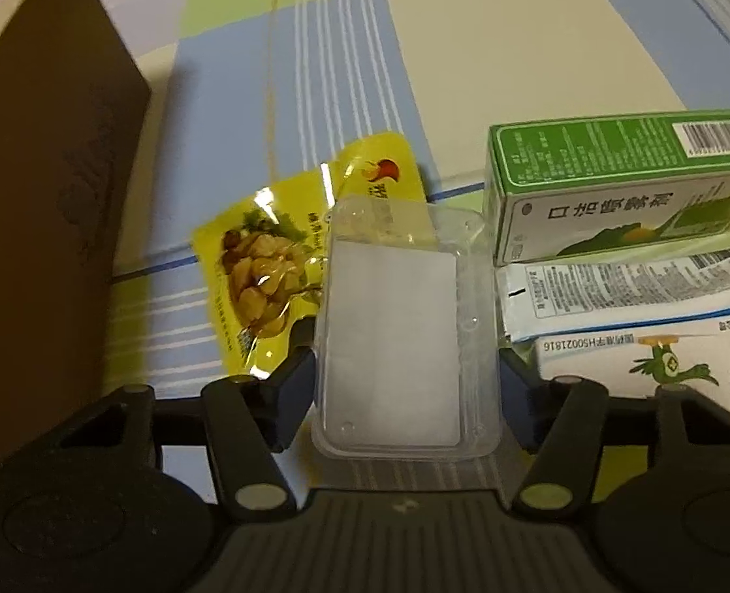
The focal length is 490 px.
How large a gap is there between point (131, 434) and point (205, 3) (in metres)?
0.329

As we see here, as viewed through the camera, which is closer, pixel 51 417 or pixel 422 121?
pixel 51 417

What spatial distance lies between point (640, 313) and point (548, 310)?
0.034 meters

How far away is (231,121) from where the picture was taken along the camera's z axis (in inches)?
9.65

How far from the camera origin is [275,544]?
5.5 cm

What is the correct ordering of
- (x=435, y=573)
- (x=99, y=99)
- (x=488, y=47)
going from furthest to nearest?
(x=488, y=47) → (x=99, y=99) → (x=435, y=573)

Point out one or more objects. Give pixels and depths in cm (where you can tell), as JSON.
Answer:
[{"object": "clear plastic case", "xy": [401, 328]}, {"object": "green box", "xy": [625, 181], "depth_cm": 14.2}, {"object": "white sachet", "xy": [645, 286], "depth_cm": 16.8}, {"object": "white medicine box", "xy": [710, 364], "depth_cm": 13.8}, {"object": "yellow snack pouch", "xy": [266, 256], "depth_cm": 19.5}]

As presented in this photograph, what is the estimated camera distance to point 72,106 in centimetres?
18.4

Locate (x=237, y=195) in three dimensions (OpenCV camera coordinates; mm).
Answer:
(-62, -47, 226)

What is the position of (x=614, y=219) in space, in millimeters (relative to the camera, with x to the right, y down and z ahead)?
(92, -27, 162)

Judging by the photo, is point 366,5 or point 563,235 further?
point 366,5

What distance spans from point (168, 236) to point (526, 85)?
197 millimetres

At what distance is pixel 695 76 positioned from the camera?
214mm

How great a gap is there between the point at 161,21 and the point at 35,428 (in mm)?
292

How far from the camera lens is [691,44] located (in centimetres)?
22.4

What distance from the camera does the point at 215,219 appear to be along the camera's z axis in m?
0.209

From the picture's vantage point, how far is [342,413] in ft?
0.415

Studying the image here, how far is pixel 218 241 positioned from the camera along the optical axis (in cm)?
20.8
